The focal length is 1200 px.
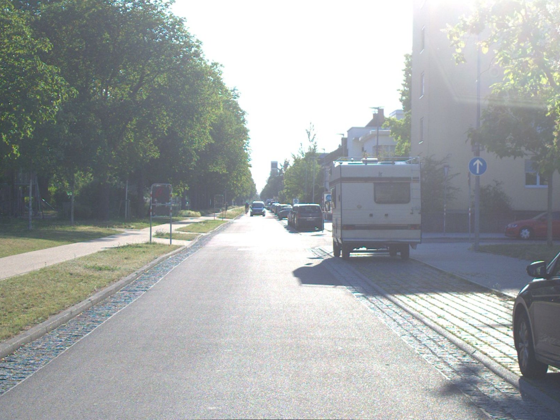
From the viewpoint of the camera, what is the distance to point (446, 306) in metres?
19.1

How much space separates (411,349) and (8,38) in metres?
24.7

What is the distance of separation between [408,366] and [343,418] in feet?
10.6

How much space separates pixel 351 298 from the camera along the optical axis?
68.6ft

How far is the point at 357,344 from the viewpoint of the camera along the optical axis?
13815mm

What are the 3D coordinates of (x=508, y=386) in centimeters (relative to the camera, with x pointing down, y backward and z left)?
(156, -1066, -202)

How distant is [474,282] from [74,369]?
14.1m

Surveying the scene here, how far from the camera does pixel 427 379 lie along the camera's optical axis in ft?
35.5

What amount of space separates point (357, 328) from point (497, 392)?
5.21m

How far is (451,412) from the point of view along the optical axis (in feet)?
29.8

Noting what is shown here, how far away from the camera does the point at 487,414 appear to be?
9.07m

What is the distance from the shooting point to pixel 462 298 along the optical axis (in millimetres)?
20550

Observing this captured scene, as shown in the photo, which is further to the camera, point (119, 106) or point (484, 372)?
point (119, 106)

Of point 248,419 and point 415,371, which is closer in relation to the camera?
point 248,419

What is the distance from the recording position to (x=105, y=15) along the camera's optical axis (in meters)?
61.9

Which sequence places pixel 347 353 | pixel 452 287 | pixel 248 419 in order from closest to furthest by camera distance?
pixel 248 419, pixel 347 353, pixel 452 287

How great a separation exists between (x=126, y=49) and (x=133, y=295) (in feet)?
136

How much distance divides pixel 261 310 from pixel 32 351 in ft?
17.2

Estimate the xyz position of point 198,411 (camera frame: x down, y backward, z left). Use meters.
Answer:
(1.46, -8.72, 0.59)

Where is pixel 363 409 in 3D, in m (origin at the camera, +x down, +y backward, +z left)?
(1.50, -9.05, -0.63)

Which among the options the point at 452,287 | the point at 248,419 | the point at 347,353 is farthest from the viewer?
the point at 452,287

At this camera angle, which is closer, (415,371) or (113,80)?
(415,371)

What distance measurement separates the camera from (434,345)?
45.1ft
